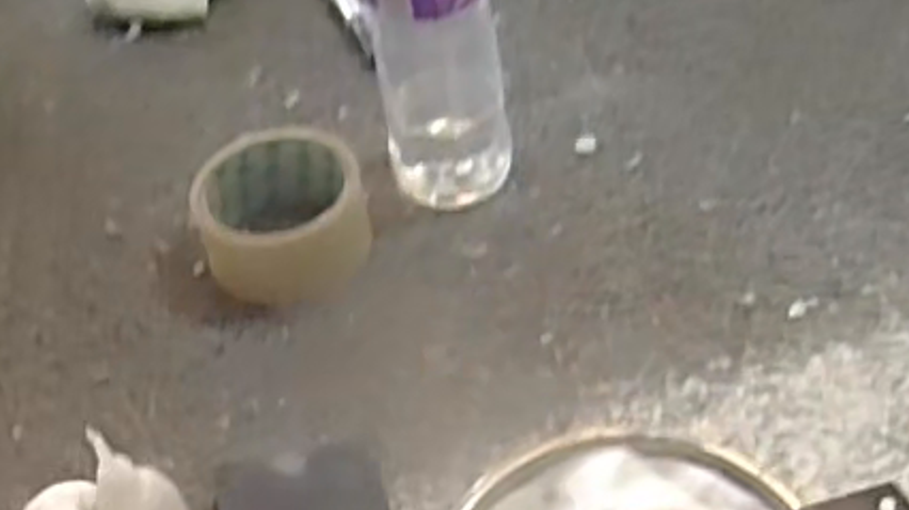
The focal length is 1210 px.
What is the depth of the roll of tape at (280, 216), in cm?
63.6
